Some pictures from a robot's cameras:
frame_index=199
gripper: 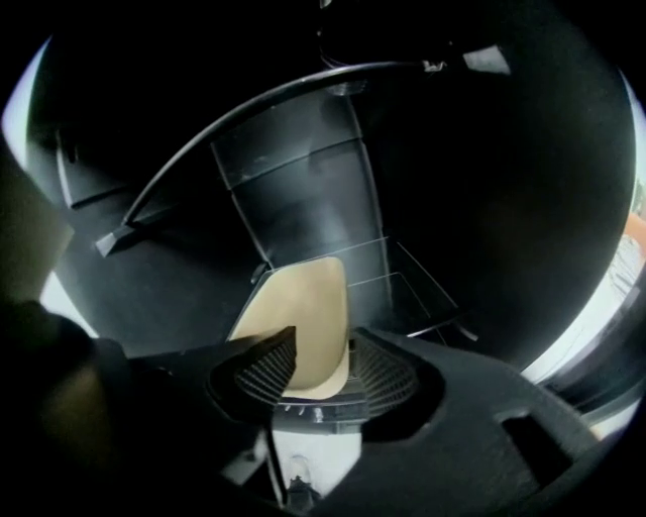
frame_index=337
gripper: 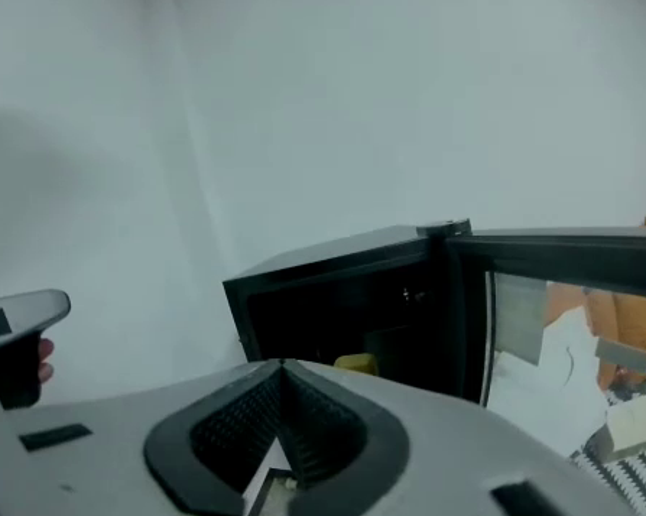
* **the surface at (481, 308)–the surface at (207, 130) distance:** 88.6 centimeters
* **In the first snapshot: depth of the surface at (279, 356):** 7.9 centimeters
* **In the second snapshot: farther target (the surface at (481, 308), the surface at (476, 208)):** The surface at (476, 208)
